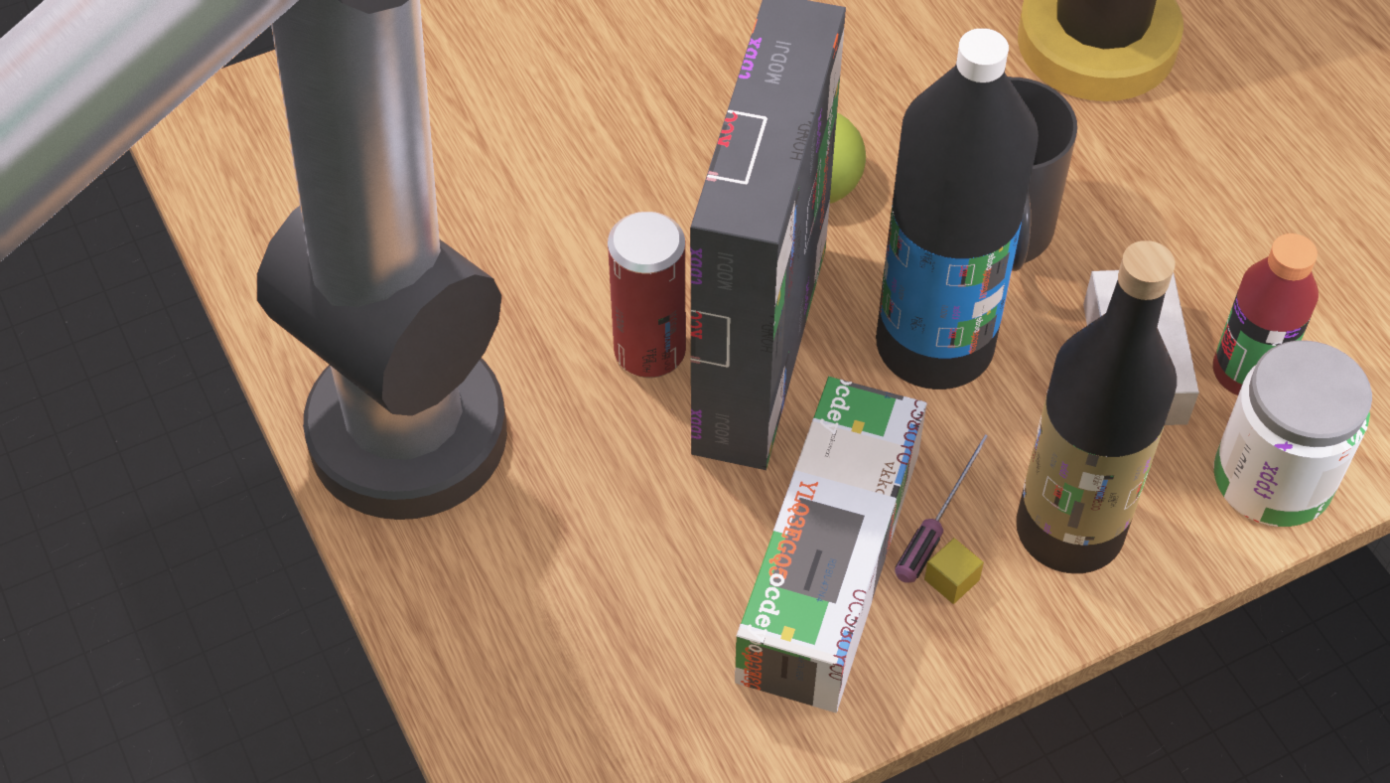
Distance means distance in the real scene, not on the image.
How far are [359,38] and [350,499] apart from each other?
42.2 cm

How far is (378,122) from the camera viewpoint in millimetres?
1171

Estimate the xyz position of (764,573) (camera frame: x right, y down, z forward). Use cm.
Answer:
(4.5, 11.8, 134.9)

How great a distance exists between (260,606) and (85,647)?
188 millimetres

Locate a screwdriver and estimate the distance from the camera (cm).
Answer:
(927, 535), 142.6 cm

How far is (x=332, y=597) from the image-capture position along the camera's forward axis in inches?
89.06

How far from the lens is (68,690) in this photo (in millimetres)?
2201

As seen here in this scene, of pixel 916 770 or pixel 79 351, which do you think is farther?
pixel 79 351

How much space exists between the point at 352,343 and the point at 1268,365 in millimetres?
600

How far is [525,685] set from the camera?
54.36 inches

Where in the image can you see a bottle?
[1101, 423]

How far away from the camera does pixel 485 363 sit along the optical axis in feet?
4.875

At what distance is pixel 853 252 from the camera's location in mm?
1582

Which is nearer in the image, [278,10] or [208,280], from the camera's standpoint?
[278,10]

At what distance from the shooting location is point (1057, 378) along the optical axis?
129.0cm

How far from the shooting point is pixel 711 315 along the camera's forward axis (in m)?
1.336

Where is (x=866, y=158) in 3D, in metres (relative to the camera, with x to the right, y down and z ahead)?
(0.134, -0.183, 1.634)

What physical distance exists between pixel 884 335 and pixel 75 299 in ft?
4.322

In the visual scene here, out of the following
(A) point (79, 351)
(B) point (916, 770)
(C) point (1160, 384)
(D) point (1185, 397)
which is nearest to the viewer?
(C) point (1160, 384)
